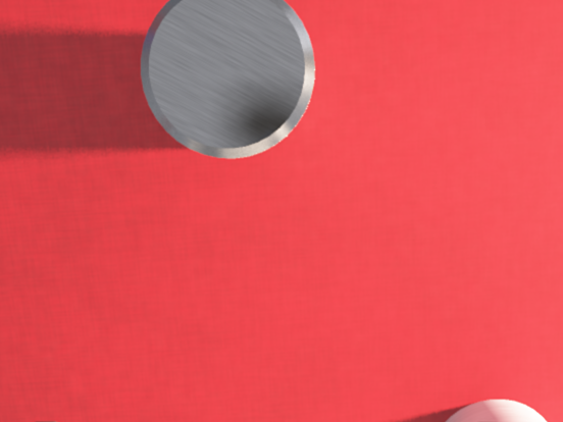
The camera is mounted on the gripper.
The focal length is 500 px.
Would you say the can seen at (227, 67) is behind the surface at (247, 416), depth-wise, from the camera's view? Answer yes or no. Answer: No.
Let me know the depth of the surface at (28, 394). [cm] Answer: The distance from the camera to the surface at (28, 394) comes out to 33.6 cm.
Camera-wise, the surface at (498, 200) or the surface at (174, 14), which is closer? Answer: In the depth comparison of the surface at (498, 200) and the surface at (174, 14), the closer one is the surface at (174, 14).
Could you tell me how far apart the surface at (174, 14) and the surface at (28, 394) really are? [cm] Answer: From the surface at (174, 14) to the surface at (28, 394) it is 28.3 cm.
At what distance from the camera does the surface at (87, 3) appear? [cm] Answer: The camera depth at the surface at (87, 3) is 29.6 cm.
